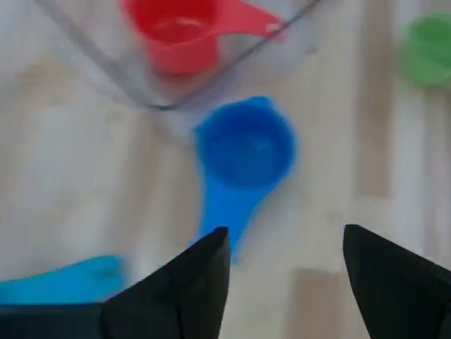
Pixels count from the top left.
(1) alignment move for the red measuring cup seen at (180, 25)?
A: right by 9.0 cm; down by 9.6 cm
B: right by 9.0 cm; up by 9.6 cm
C: left by 9.0 cm; up by 9.6 cm
D: left by 9.0 cm; down by 9.6 cm
Solution: C
(2) How far into the scene is the red measuring cup seen at (180, 25), counting from the camera?
A: 58.7 cm
B: 33.6 cm
Solution: B
(3) gripper pushed 10 cm where it points... still short of the light blue cup seen at (246, 138)?
A: No
B: Yes
Solution: B
(4) Do I correct left or right to get aligned with the light blue cup seen at (246, 138)?
A: right
B: left
Solution: B
